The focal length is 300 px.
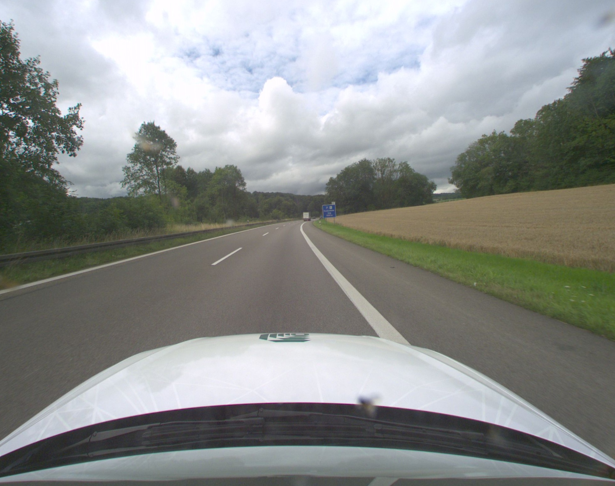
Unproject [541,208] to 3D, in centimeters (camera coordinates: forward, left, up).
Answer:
(3461, -2455, 375)

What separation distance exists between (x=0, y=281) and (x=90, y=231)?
27.9 feet

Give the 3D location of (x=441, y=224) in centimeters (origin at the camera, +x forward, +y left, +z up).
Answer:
(3427, -1418, 209)

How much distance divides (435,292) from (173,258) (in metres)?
9.65

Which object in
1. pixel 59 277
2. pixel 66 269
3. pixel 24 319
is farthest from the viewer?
pixel 66 269

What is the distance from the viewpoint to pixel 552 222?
22133mm

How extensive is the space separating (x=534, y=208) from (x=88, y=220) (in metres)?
41.9

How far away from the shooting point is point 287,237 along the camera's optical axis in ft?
80.0

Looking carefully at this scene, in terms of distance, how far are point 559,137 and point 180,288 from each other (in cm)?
8879

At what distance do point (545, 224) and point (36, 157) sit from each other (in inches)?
1333

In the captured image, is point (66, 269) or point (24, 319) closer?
point (24, 319)

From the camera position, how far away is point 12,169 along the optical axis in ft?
29.7

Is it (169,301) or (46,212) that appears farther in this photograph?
(46,212)

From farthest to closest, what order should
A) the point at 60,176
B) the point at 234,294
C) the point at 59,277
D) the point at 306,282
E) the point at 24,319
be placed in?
the point at 60,176
the point at 59,277
the point at 306,282
the point at 234,294
the point at 24,319

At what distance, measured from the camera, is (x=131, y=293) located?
6.27 meters

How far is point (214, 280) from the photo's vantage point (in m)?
7.62

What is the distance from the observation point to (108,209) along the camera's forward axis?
1827 cm

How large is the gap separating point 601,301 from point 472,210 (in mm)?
46765

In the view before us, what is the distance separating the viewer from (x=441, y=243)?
71.2 ft

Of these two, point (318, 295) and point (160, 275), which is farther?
point (160, 275)

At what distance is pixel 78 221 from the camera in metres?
15.1

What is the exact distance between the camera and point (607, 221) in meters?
19.7

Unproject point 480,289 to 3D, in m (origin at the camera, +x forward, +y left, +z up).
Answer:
(6.66, -3.46, -0.91)
